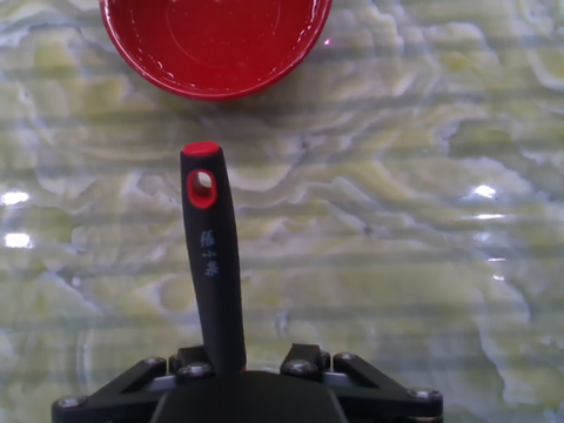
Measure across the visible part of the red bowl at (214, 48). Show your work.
Physical size ≈ 13.3 cm
Edges: (118, 49), (309, 49)
Size in the image = 309 - 118 = 191 px
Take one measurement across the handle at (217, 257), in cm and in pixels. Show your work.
Physical size ≈ 2.4 cm
Edges: (190, 261), (238, 255)
Size in the image = √((238 - 190)² + (261 - 255)²) = 48 px
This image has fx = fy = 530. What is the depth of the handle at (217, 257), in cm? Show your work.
Depth = focal length × physical size / size in the image = 530 × 2.4 / 48 = 26.5 cm
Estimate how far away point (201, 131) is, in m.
0.417
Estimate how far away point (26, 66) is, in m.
0.428
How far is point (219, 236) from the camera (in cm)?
25.9
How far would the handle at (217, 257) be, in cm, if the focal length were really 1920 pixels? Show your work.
Depth = focal length × physical size / size in the image = 1920 × 2.4 / 48 = 96.0 cm
